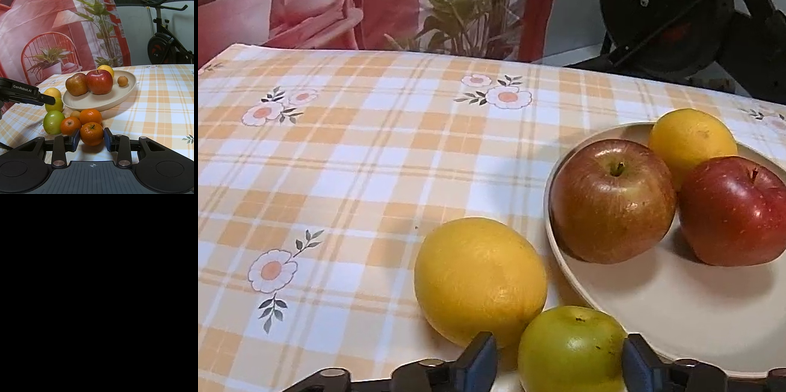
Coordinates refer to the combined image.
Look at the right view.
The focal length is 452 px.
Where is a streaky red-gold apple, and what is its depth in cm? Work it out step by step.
Location: (613, 201)
Edges: (550, 217), (672, 184)
Size in pixels = √((672 - 550)² + (217 - 184)²) = 126 px
Physical size ≈ 6.3 cm
Distance = focal length · physical size / size in pixels = 452 · 6.3 / 126 = 22.6 cm
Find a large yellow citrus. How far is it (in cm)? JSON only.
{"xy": [479, 281], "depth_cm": 17.6}
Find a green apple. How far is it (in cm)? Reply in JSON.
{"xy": [571, 361], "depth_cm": 16.1}
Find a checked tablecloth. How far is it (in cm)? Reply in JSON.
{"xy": [325, 190], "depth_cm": 26.4}
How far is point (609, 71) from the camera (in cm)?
141.4
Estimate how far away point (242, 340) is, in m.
0.184
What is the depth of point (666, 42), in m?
1.266
